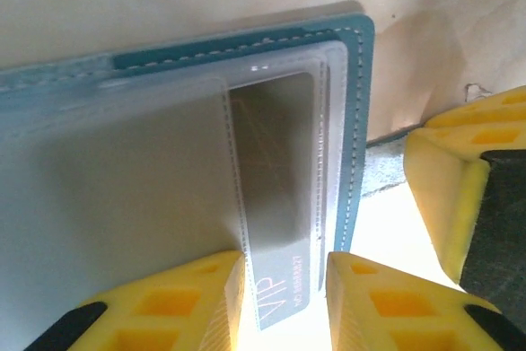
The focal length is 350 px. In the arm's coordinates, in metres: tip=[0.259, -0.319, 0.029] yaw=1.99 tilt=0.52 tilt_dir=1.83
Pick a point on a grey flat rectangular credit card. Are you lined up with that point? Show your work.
Grey flat rectangular credit card: at (274, 206)
Spot straight below the gripper: (271, 249)
Error right in the image ~ 0.002 m
Error up in the image ~ 0.016 m
Image right, in the arm's axes = (cos(yaw), sin(yaw)) = (cos(1.99), sin(1.99)) = (-0.407, 0.913)
Image up, in the arm's axes = (-sin(yaw), cos(yaw)) = (-0.913, -0.407)
Move = error right * image right + error up * image up = 0.002 * (-0.407, 0.913) + 0.016 * (-0.913, -0.407) = (-0.015, -0.005) m
Goal = tip + move = (0.259, -0.319) + (-0.015, -0.005) = (0.244, -0.324) m
Distance to move = sqrt((-0.015)**2 + (-0.005)**2) = 0.016 m
Lined up (within 0.02 m)? 0.016 < 0.02, so yes
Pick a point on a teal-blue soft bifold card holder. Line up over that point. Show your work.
Teal-blue soft bifold card holder: at (355, 91)
Spot straight below the gripper: (271, 249)
Error right in the image ~ 0.025 m
Error up in the image ~ 0.042 m
Image right, in the arm's axes = (cos(yaw), sin(yaw)) = (cos(1.99), sin(1.99)) = (-0.407, 0.913)
Image up, in the arm's axes = (-sin(yaw), cos(yaw)) = (-0.913, -0.407)
Move = error right * image right + error up * image up = 0.025 * (-0.407, 0.913) + 0.042 * (-0.913, -0.407) = (-0.049, 0.006) m
Goal = tip + move = (0.259, -0.319) + (-0.049, 0.006) = (0.210, -0.313) m
Distance to move = sqrt((-0.049)**2 + 0.006**2) = 0.049 m
Already lined up (within 0.02 m)? 0.049 >= 0.02, so no
